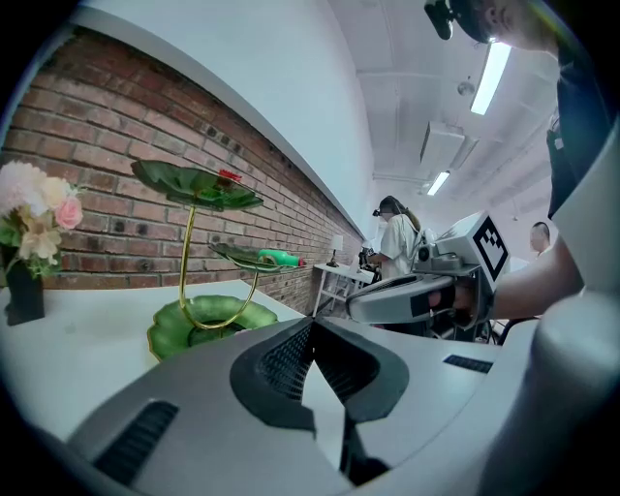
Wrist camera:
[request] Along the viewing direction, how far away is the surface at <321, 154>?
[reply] roughly 0.892 metres
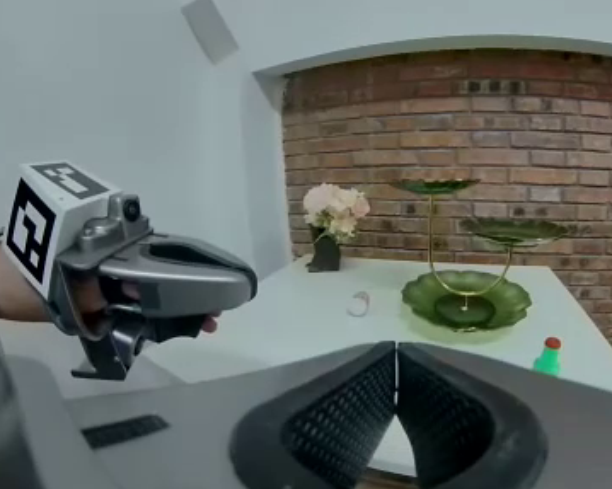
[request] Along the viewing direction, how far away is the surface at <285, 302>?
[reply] roughly 0.629 metres
